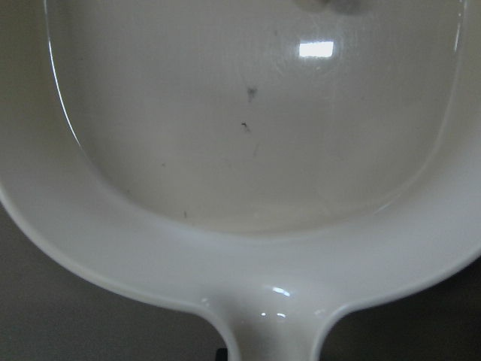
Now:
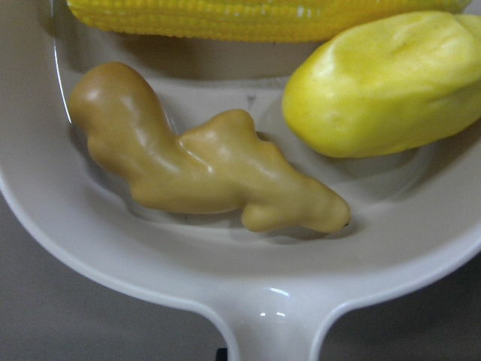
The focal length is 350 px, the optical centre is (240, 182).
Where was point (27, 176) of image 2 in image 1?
out of view
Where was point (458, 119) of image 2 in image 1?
out of view
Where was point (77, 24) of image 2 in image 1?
out of view
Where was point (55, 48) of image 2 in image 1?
out of view
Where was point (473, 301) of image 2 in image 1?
out of view
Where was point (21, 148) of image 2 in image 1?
out of view
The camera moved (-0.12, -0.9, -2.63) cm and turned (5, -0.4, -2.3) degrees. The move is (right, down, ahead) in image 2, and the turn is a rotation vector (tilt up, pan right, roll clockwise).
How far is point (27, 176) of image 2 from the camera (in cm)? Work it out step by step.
In image 1: out of view, so can't triangulate
Depth ≈ 14.3 cm
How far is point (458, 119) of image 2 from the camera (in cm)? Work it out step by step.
In image 1: out of view, so can't triangulate
Depth ≈ 15.0 cm
